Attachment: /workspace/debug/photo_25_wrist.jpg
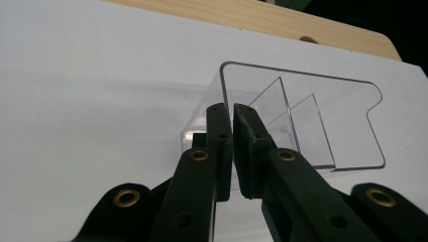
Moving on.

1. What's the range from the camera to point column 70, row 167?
about 6.4 in
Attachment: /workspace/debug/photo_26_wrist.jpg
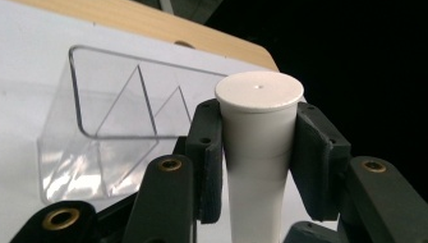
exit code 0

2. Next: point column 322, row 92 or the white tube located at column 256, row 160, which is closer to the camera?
the white tube located at column 256, row 160
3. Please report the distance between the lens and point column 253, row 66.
about 19.4 in
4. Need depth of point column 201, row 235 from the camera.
about 10.2 in
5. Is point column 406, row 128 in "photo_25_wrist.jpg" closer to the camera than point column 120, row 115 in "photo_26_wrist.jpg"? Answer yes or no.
no
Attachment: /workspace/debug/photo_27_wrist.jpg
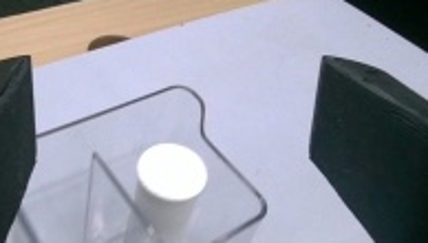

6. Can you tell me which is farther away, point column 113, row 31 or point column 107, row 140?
point column 113, row 31
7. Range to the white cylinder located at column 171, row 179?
about 7.3 in
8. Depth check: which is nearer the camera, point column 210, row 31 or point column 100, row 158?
point column 100, row 158
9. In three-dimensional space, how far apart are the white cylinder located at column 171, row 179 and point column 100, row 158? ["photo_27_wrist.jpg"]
about 1.1 in
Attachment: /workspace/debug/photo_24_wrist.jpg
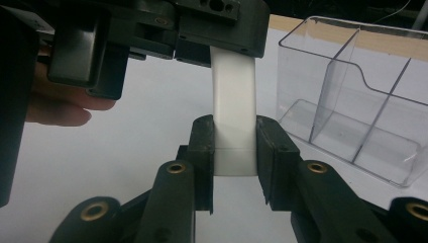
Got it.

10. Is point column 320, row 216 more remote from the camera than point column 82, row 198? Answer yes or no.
no
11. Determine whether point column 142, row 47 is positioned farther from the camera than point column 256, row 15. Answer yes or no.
yes
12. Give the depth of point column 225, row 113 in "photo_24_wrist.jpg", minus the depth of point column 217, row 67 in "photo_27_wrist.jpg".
-11.6 in
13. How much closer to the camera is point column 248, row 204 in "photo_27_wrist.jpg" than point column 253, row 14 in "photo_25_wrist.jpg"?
6.0 in
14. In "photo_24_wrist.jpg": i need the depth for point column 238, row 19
about 3.4 in
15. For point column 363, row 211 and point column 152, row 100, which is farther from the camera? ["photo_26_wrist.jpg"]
point column 152, row 100
